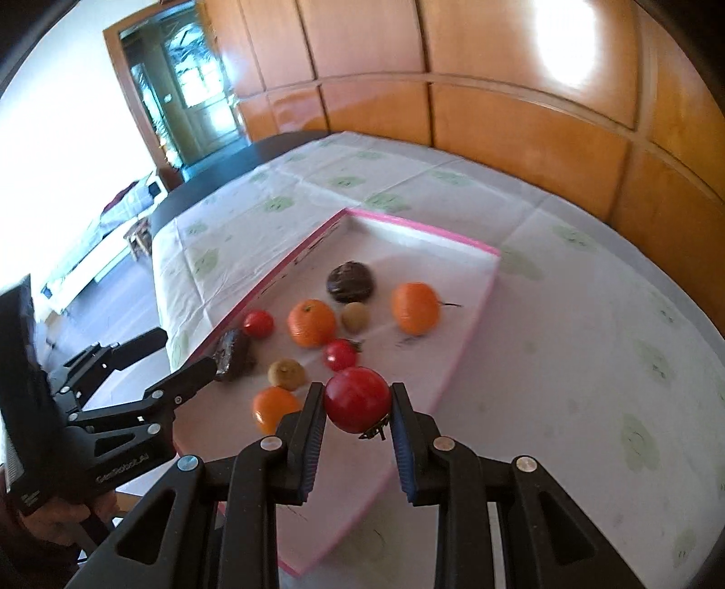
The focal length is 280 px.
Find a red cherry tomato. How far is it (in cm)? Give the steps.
Pixel: (258, 324)
Edges: (258, 310), (258, 339)
Apparent span = 339 − 310 = 29 px
Physical span ≈ 2.6 cm
Distance from the camera = focal length × physical span ÷ apparent span = 280 × 2.6 ÷ 29 = 25.1 cm
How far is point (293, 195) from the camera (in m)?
0.428
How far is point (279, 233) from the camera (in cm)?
36.2
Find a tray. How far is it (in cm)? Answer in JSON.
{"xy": [401, 250], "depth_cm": 29.0}
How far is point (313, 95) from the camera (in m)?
0.624
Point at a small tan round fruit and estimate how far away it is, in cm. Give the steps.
Pixel: (285, 373)
Edges: (269, 368), (306, 379)
Apparent span = √((306 − 269)² + (379 − 368)²) = 39 px
Physical span ≈ 2.9 cm
Distance from the camera = focal length × physical span ÷ apparent span = 280 × 2.9 ÷ 39 = 20.8 cm
